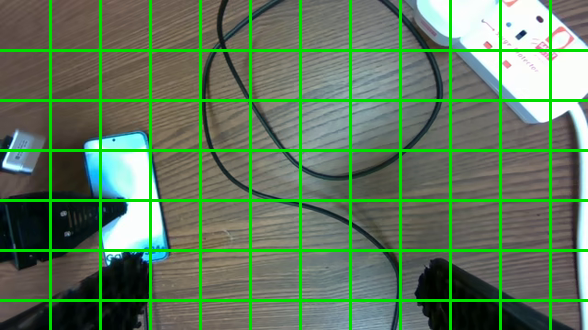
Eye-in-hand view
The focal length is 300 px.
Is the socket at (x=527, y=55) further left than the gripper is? no
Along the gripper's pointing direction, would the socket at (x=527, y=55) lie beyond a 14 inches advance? no
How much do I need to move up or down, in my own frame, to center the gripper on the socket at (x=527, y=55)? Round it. up by 2 inches
